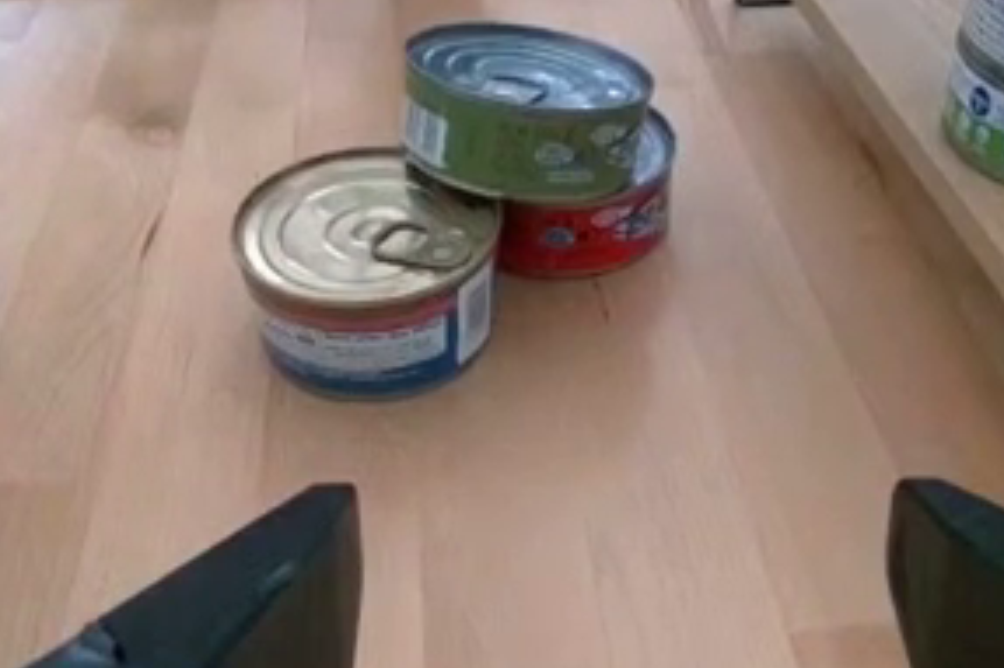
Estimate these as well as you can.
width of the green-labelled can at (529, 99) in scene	3.0 in
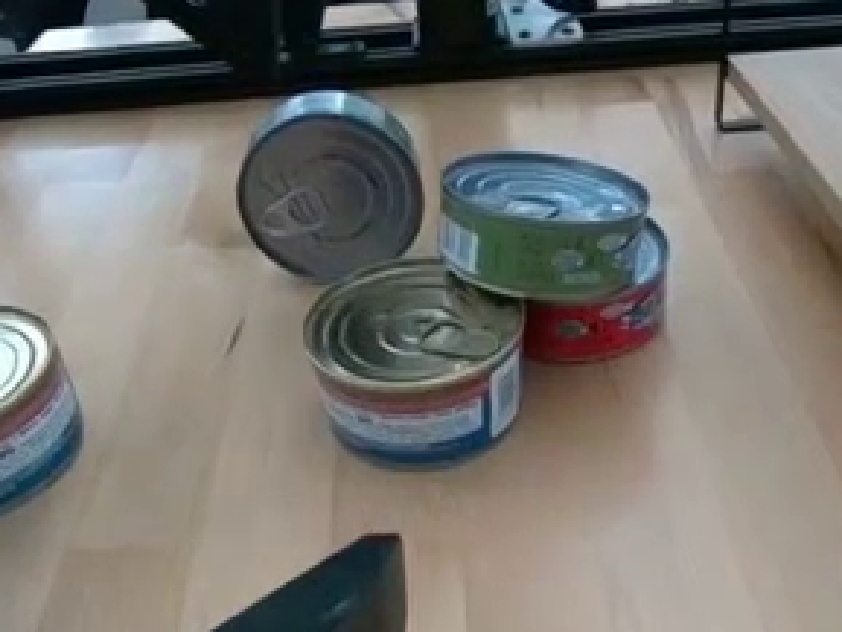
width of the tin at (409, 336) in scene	2.9 in
